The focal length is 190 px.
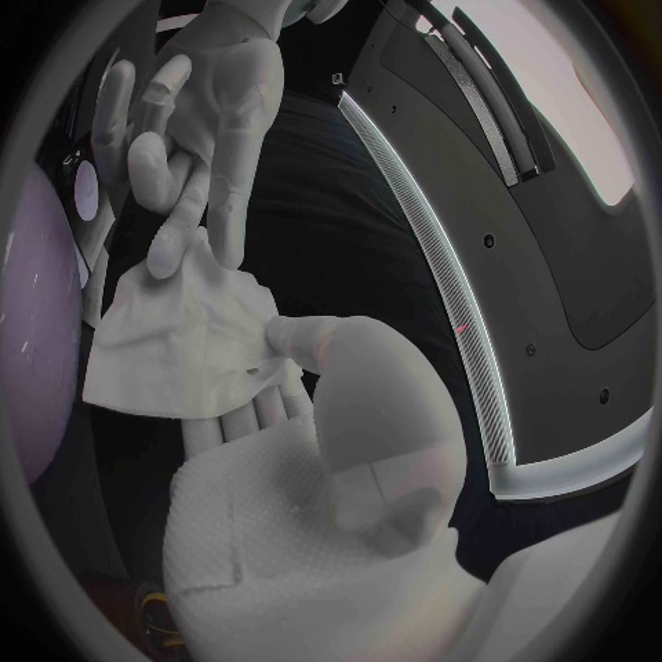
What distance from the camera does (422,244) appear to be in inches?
52.26

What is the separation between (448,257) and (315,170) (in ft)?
3.506

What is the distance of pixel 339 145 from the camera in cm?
135.1

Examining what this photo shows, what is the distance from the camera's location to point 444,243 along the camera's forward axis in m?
1.201

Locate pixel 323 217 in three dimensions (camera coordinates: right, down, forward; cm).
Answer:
(-1.9, -47.6, 91.0)

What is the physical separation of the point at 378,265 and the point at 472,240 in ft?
2.591

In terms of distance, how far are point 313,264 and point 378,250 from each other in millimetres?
467

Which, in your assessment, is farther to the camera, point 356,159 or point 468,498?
point 356,159

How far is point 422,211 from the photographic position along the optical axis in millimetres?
1295

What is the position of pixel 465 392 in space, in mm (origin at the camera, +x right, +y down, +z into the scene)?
(985, 349, 1101)

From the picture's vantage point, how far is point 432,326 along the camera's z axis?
3.563ft

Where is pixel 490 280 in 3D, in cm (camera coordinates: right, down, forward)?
(111.7, -27.9, 98.4)

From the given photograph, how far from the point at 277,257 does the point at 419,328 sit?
0.821 meters

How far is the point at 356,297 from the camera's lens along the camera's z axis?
2.762ft

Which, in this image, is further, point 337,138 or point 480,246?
point 337,138

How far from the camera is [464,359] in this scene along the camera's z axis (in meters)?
1.158

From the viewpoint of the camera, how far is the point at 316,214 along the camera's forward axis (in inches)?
35.15

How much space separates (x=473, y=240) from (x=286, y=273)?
1296 millimetres

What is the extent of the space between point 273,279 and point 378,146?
5.723 ft

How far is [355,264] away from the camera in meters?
0.906
